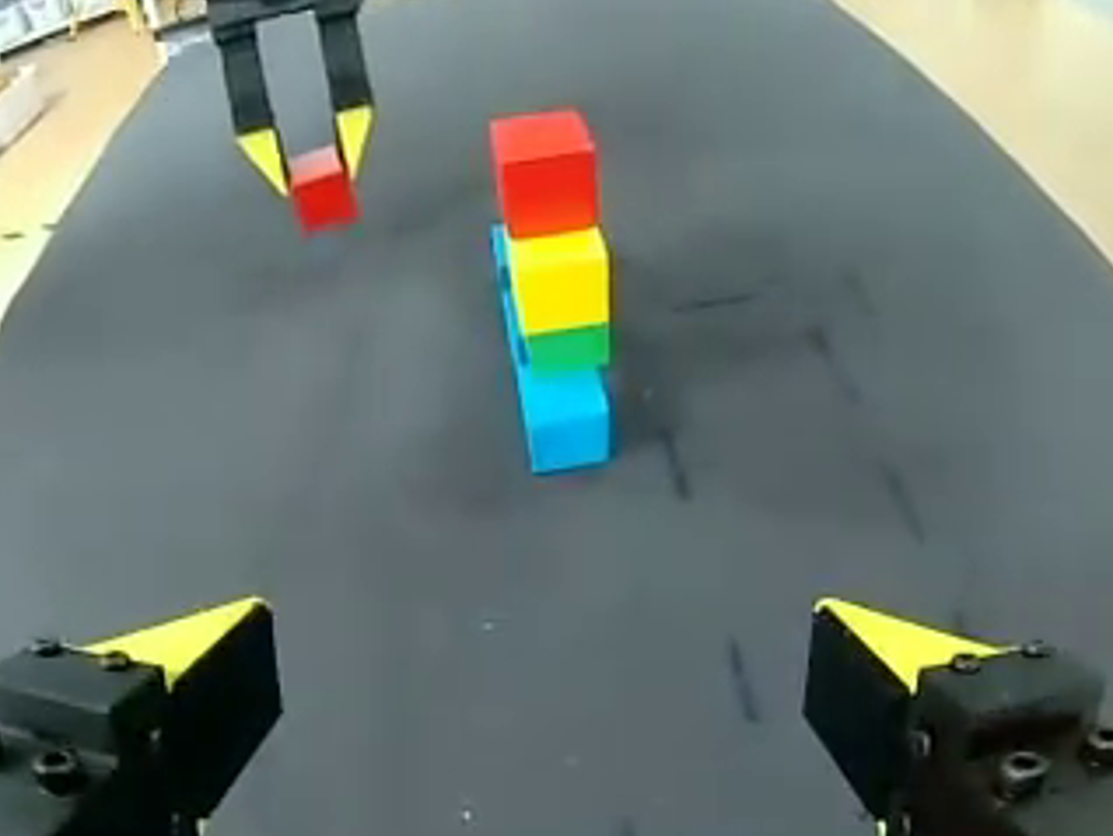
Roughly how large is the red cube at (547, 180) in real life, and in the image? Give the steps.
Actual size ≈ 4.0 cm
Edges: (538, 113), (554, 231)
Apparent size = √((554 - 538)² + (231 - 113)²) = 119 px
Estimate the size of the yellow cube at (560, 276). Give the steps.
Actual size ≈ 3.2 cm
Edges: (554, 236), (568, 330)
Apparent size = √((568 - 554)² + (330 - 236)²) = 95 px
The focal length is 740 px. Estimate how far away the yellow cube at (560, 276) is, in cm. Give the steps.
Distance from the camera = focal length · actual size / apparent size = 740 · 3.2 / 95 = 24.9 cm
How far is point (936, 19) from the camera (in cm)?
260.2
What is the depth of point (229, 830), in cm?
18.6
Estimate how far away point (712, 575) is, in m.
0.25
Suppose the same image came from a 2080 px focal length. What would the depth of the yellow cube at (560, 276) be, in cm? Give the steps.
Distance from the camera = focal length · actual size / apparent size = 2080 · 3.2 / 95 = 70.1 cm
